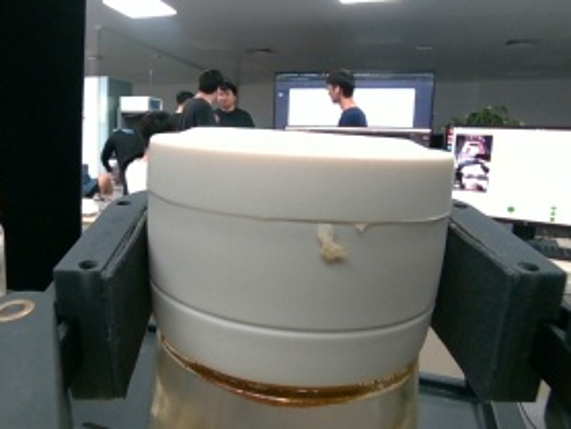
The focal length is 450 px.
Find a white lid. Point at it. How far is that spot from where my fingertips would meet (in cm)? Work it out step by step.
Where the fingertips would meet: at (279, 226), depth ≈ 11.2 cm
White lid: at (300, 243), depth ≈ 6.5 cm
Forward = object depth - fingertip depth = 6.5 - 11.2 = -4.7 cm
Right of the fingertips ≈ -0.1 cm
Down from the fingertips ≈ -0.1 cm
Distance = √(forward² + right² + down²) = √((-4.7)² + (-0.1)² + (-0.1)²) = 4.7 cm
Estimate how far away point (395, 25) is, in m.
4.081
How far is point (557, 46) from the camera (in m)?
4.208
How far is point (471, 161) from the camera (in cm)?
167.1
